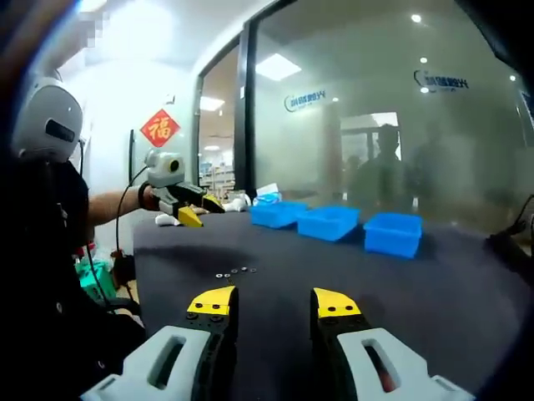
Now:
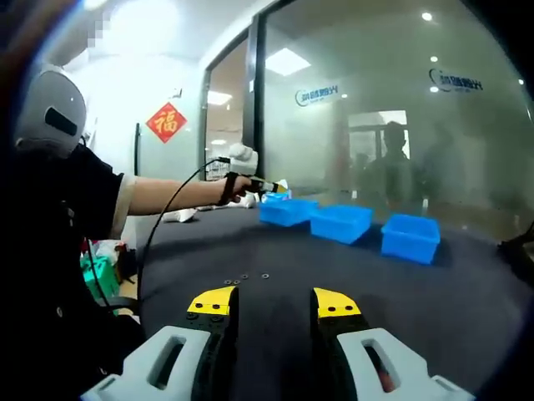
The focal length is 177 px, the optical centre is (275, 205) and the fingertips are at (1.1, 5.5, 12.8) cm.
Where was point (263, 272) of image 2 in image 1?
[257, 272]
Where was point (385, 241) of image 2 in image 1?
[368, 238]
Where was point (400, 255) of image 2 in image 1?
[383, 250]
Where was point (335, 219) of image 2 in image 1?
[322, 219]
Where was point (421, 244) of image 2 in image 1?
[404, 239]
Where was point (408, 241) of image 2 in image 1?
[391, 237]
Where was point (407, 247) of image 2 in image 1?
[390, 243]
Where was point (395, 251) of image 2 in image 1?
[377, 247]
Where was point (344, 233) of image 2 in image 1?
[329, 232]
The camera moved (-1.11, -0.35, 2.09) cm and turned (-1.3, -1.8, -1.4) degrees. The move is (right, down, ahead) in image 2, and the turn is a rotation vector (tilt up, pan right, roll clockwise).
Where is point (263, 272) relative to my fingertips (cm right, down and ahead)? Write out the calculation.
In image 1: (257, 272)
Lens distortion: small
Without the rotation = (257, 272) rotated by (1.3, 1.8, 1.4) degrees = (261, 267)
Parallax in y = 267 - 272 = -5 px, too small to triangulate
Estimated depth: about 25.5 cm
Right of the camera: about -1.8 cm
Down from the camera: about 10.1 cm
Offset = (right, down, depth) - fingertips = (-1.8, 10.1, 25.5) - (1.1, 5.5, 12.8) = (-2.9, 4.6, 12.7) cm
Would closing now pinch that exact spot? no
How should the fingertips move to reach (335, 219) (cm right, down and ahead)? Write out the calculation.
In image 1: (322, 219)
Lens distortion: small
Without the rotation = (322, 219) rotated by (1.3, 1.8, 1.4) degrees = (328, 216)
Parallax in x = 328 - 335 = -7 px, too small to triangulate
Estimated depth: about 36.3 cm
Right of the camera: about 13.0 cm
Down from the camera: about 2.9 cm
Offset = (right, down, depth) - fingertips = (13.0, 2.9, 36.3) - (1.1, 5.5, 12.8) = (11.9, -2.6, 23.5) cm
Would closing now pinch that exact spot? no
